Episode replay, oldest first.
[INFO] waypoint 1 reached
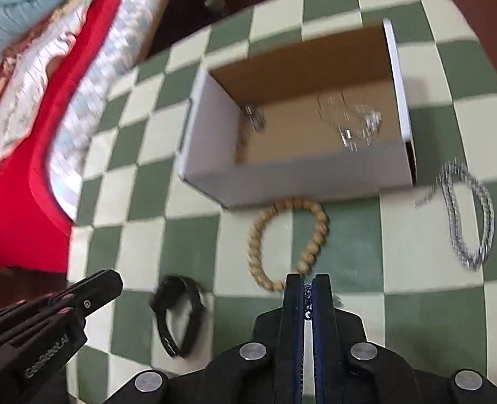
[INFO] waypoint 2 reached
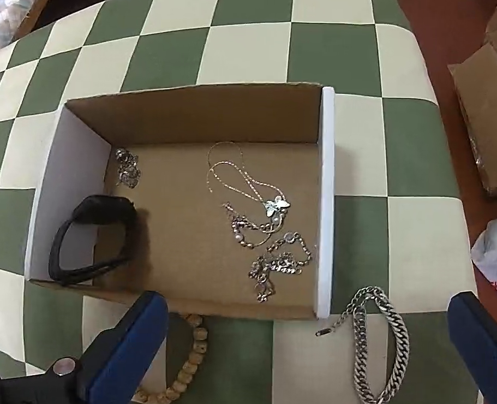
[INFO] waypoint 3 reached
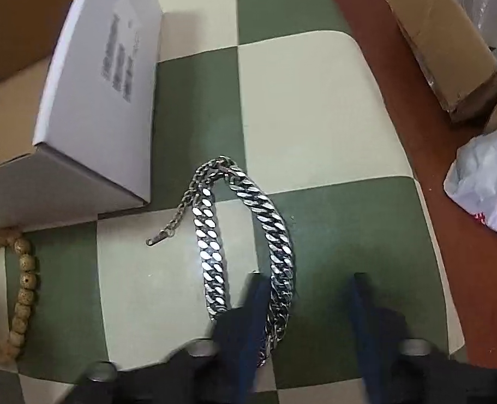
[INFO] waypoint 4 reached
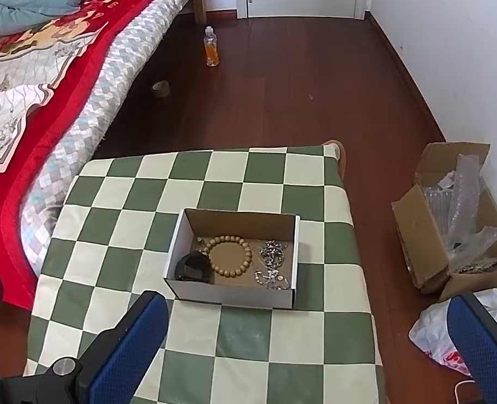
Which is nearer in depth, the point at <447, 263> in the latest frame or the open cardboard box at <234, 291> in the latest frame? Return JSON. {"result": "open cardboard box at <234, 291> in the latest frame"}
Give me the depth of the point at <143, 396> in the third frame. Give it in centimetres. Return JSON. {"result_cm": 7.1}
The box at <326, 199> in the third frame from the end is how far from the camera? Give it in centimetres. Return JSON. {"result_cm": 14.7}
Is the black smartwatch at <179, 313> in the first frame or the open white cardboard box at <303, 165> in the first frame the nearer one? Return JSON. {"result": "open white cardboard box"}
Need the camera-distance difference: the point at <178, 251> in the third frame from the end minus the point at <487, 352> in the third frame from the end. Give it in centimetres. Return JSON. {"result_cm": 15.7}
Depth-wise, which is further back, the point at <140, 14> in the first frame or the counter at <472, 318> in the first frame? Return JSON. {"result": "point at <140, 14> in the first frame"}
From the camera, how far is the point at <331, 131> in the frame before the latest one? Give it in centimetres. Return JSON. {"result_cm": 13.5}
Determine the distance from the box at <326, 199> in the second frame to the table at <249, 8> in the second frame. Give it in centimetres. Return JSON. {"result_cm": 21.9}
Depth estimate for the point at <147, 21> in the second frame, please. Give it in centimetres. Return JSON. {"result_cm": 29.2}
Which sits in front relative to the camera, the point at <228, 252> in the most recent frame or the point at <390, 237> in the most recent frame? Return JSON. {"result": "point at <228, 252> in the most recent frame"}
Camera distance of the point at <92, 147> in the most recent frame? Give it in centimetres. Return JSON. {"result_cm": 77.6}
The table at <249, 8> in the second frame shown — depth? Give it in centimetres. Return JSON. {"result_cm": 27.3}
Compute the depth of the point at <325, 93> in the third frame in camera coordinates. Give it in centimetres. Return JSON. {"result_cm": 13.9}
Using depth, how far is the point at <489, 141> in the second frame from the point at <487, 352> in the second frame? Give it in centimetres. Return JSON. {"result_cm": 59.3}
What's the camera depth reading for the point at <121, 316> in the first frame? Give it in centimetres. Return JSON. {"result_cm": 34.2}
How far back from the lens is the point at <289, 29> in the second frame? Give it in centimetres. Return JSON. {"result_cm": 25.9}
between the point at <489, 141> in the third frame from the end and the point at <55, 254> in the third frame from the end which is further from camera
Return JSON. {"result": "point at <489, 141> in the third frame from the end"}
